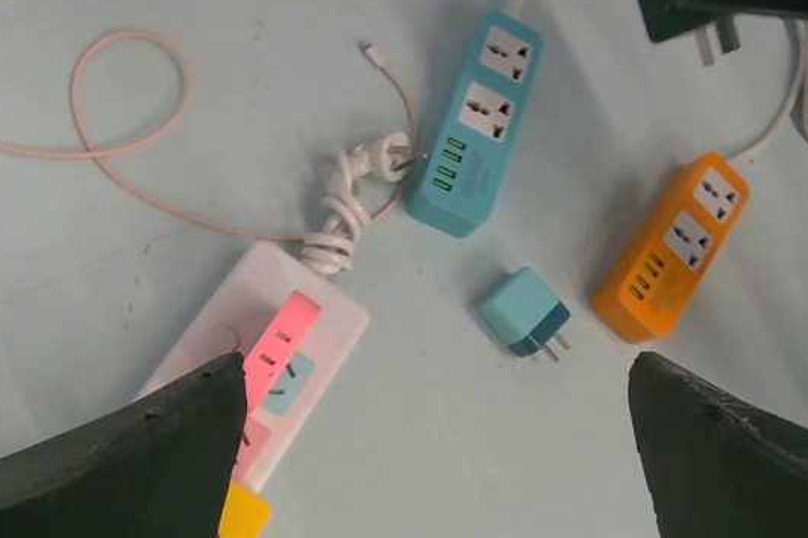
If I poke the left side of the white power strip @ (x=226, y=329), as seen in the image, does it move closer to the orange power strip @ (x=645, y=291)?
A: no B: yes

B

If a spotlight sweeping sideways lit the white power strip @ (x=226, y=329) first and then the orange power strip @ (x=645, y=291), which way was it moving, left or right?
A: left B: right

B

